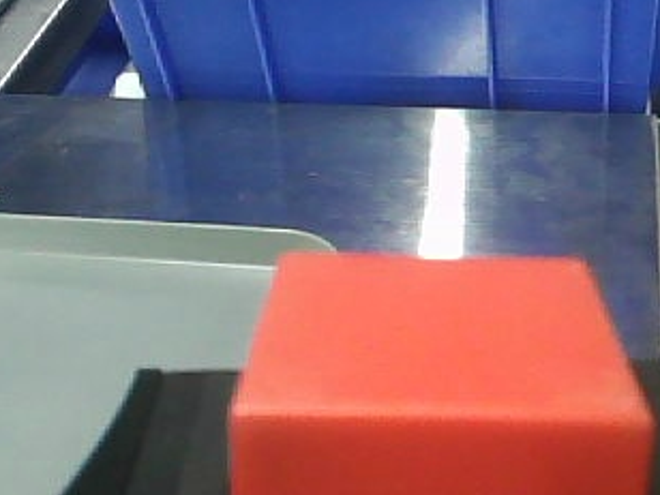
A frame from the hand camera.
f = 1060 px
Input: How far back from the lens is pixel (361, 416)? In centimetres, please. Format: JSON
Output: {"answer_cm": 8.2}
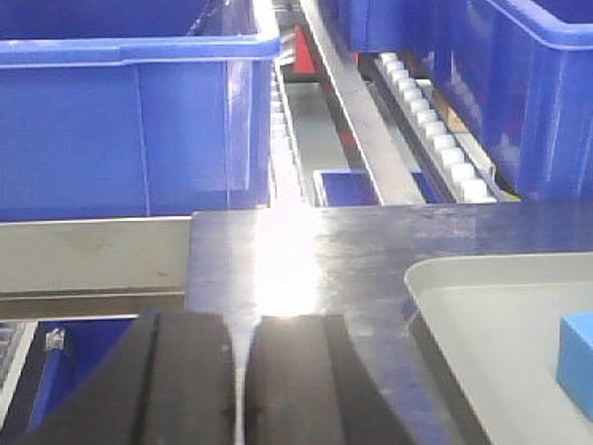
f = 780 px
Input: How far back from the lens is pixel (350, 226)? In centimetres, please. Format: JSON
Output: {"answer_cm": 58.4}
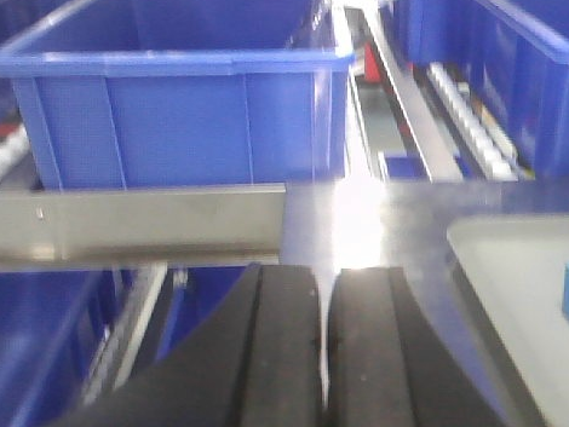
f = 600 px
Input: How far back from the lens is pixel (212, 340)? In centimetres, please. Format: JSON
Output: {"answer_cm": 9.3}
